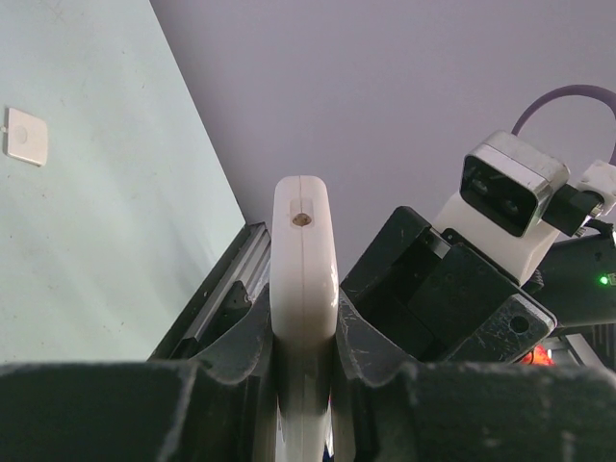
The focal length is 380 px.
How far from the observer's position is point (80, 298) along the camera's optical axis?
0.38 metres

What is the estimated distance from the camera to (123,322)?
0.42m

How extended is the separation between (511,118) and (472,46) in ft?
0.48

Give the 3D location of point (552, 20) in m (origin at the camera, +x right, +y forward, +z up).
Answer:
(0.388, 0.597, 0.342)

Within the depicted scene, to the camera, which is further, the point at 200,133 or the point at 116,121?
the point at 200,133

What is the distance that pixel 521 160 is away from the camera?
17.7cm

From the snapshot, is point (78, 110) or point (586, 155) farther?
point (586, 155)

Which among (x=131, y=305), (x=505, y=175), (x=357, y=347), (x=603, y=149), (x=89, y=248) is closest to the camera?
(x=357, y=347)

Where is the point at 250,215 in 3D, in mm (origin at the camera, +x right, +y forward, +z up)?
(-137, 846, 41)

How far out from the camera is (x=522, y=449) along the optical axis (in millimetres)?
29

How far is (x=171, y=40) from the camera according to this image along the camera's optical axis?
0.70 m

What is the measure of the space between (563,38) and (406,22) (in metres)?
0.25

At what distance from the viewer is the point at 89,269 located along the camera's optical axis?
394 millimetres

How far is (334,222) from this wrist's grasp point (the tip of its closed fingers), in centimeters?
67.3

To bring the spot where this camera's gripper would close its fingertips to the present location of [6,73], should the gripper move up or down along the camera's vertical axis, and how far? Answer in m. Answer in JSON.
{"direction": "up", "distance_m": 0.170}

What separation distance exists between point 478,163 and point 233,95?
2.115 ft

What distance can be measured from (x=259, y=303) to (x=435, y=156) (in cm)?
67.6

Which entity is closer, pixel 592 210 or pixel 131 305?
pixel 592 210

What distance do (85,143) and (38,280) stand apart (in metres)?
0.17

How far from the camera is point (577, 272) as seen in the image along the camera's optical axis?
0.23m

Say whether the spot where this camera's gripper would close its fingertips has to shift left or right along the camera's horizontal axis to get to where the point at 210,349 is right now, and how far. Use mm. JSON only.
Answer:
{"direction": "left", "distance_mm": 21}

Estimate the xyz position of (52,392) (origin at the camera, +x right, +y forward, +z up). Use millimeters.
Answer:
(-22, 32, -14)

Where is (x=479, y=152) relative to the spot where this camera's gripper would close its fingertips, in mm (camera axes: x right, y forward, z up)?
(85, 34, 57)

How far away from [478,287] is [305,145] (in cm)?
60.7

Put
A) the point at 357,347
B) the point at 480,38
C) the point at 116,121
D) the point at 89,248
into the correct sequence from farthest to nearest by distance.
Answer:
the point at 480,38 > the point at 116,121 > the point at 89,248 > the point at 357,347

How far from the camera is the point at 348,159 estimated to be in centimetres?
75.3

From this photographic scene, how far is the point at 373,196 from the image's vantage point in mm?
780
